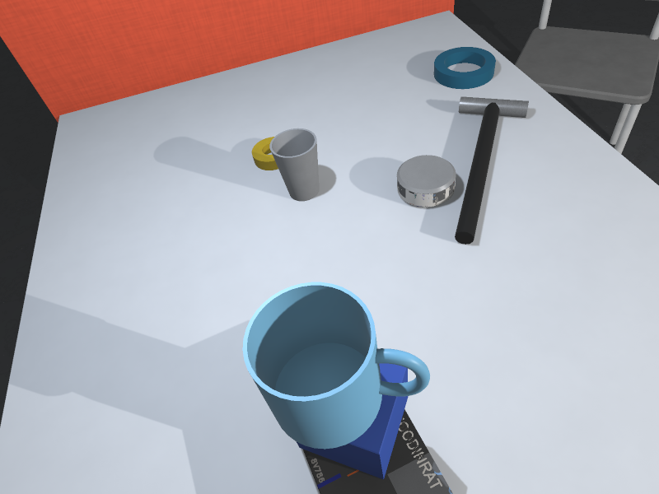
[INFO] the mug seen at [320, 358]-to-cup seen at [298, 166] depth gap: 27 cm
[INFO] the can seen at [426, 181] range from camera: 67 cm
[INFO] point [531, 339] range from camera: 53 cm
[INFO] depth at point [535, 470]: 45 cm
